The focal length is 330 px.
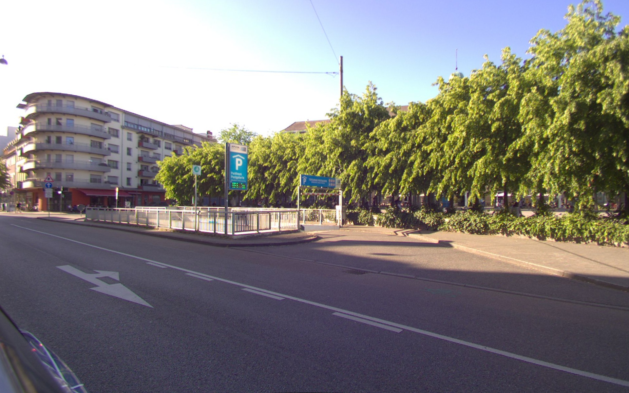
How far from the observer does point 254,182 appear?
95.3ft

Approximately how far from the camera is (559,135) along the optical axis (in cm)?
1070

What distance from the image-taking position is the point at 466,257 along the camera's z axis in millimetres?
9362

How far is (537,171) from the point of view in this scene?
1198 centimetres

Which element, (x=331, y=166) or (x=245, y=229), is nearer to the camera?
(x=245, y=229)

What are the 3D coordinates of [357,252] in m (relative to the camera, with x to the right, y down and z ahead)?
(1.57, 1.80, 10.70)

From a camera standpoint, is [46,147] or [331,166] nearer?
[331,166]

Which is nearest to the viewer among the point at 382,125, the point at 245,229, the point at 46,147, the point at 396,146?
the point at 245,229

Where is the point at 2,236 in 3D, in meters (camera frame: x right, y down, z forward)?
(-14.07, 1.85, 14.98)

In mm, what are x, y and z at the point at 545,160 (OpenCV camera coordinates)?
(8373, -1205, 11574)

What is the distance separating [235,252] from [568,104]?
1168 cm

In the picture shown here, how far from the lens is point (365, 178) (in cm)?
1964

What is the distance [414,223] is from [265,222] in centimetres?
771

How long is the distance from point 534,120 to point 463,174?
3867mm

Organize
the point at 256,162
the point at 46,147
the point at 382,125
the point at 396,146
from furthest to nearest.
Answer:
the point at 46,147
the point at 256,162
the point at 382,125
the point at 396,146

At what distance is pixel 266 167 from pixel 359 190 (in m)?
11.7

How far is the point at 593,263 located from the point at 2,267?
14.1m

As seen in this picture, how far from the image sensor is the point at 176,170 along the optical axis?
34.9 meters

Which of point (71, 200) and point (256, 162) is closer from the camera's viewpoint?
point (256, 162)

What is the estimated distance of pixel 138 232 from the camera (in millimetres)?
17177

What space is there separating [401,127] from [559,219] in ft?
26.6

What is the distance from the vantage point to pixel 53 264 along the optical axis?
801 cm

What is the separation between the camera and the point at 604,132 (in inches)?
396
